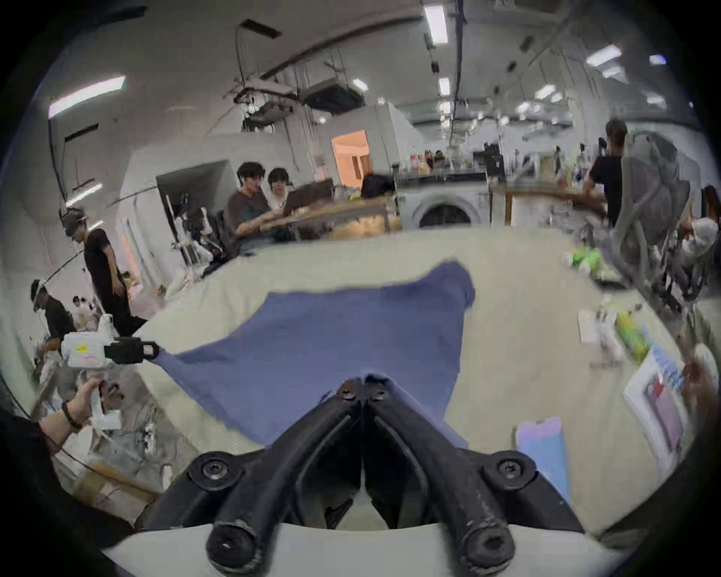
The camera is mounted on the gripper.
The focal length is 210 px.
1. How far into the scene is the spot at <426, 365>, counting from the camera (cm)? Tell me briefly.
The spot at <426, 365> has a depth from the camera of 31.3 cm.
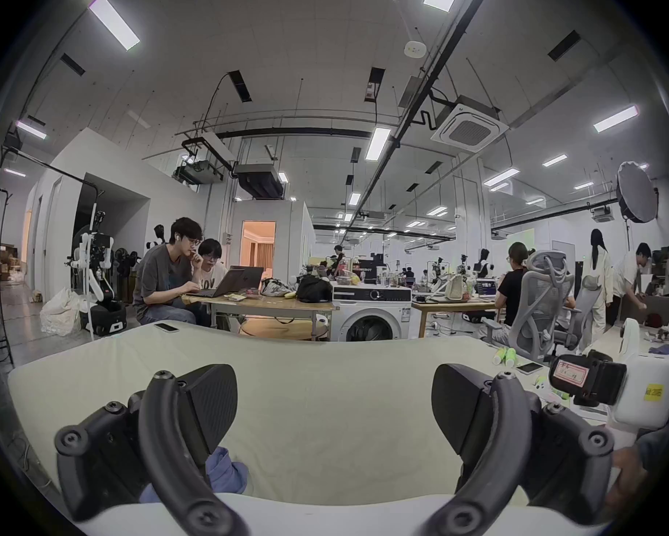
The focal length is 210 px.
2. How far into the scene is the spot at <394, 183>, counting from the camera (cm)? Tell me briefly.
The spot at <394, 183> has a depth from the camera of 830.9 cm.
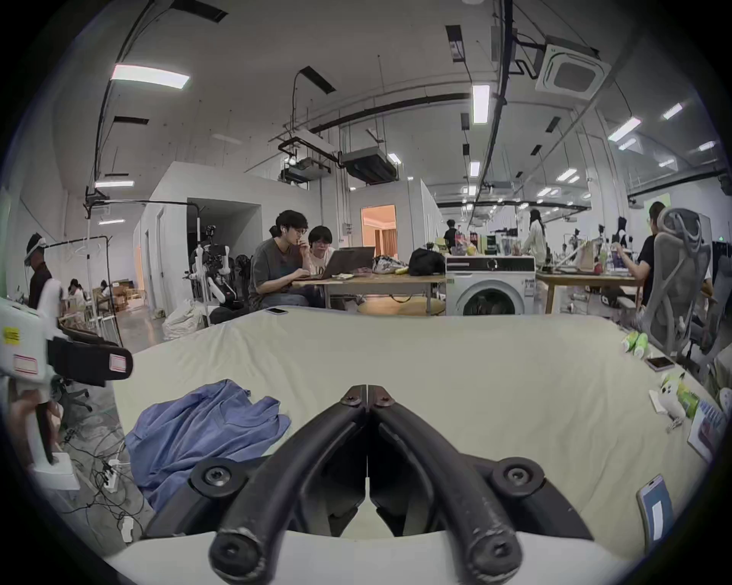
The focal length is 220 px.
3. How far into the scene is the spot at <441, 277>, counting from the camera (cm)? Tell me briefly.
The spot at <441, 277> has a depth from the camera of 119.2 cm.
